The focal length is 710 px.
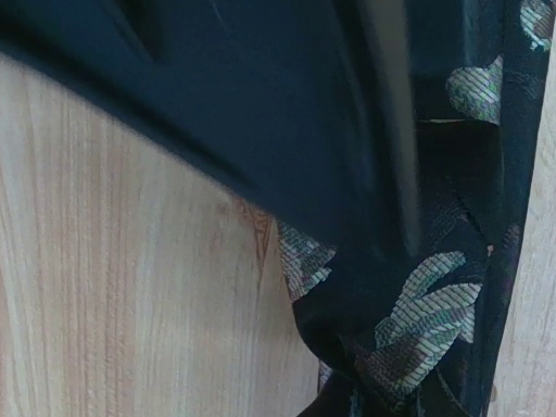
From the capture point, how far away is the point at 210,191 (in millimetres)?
156

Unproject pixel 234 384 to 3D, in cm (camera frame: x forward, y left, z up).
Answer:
(16.5, 1.0, -4.1)

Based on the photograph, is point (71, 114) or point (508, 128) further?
point (71, 114)

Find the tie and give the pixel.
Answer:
(425, 313)

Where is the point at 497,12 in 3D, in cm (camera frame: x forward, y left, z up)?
(12.8, -4.0, 3.6)

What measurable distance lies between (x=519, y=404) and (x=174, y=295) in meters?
0.08

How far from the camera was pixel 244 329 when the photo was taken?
16.1 centimetres

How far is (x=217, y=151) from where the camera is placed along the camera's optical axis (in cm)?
8.0

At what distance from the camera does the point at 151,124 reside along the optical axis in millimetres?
80

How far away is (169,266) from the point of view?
0.530 feet

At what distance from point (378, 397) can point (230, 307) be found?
0.06 metres

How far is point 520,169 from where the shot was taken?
0.14 m

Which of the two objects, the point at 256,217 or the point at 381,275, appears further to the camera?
the point at 256,217

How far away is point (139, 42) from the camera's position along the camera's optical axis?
0.07m

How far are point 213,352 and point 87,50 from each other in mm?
101

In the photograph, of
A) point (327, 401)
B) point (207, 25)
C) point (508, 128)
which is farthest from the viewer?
point (508, 128)

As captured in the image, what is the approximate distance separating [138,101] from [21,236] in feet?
0.33

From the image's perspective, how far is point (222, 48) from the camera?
0.230 ft
